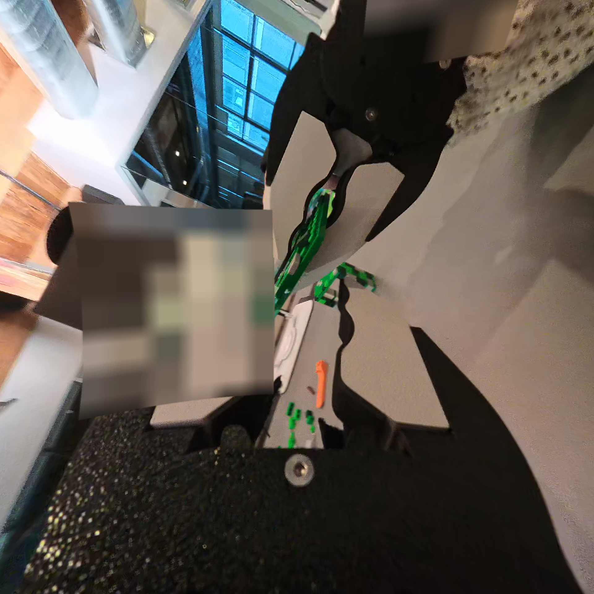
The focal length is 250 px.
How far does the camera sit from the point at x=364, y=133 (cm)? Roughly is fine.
14 cm.
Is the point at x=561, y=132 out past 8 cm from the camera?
Yes.
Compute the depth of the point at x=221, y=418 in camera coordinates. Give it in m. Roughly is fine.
0.06 m.
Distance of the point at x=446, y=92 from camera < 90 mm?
No.
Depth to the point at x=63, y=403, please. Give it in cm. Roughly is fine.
324 cm.
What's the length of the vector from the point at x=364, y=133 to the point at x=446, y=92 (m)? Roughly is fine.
0.04 m.
